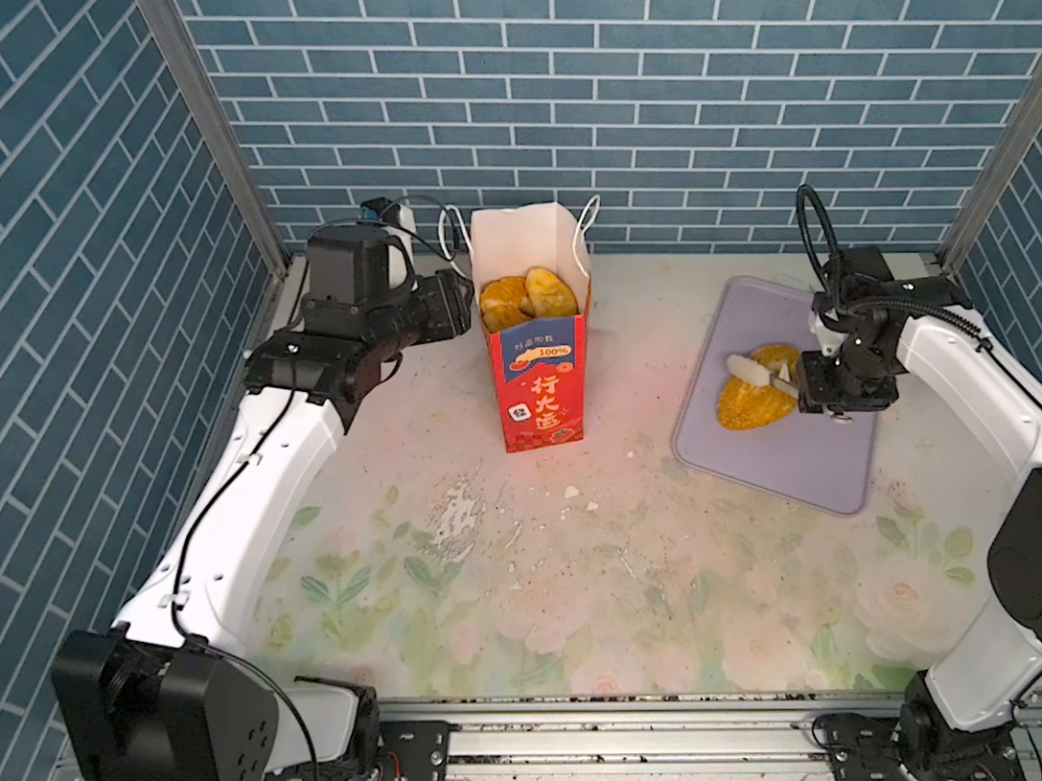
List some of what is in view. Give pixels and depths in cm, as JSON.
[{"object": "red white paper bag", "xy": [528, 267], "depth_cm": 102.1}, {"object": "braided wreath bread", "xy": [500, 310], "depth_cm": 97.1}, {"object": "long yellow bread stick", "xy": [545, 295], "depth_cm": 98.7}]
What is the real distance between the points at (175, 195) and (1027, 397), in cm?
104.0
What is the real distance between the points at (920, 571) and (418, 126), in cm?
94.0
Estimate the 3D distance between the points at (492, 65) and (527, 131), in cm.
11.5
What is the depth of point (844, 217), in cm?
121.7
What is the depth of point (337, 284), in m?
0.57
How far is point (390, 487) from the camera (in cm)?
96.6
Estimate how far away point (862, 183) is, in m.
1.18
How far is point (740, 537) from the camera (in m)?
0.92
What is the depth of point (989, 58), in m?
1.00
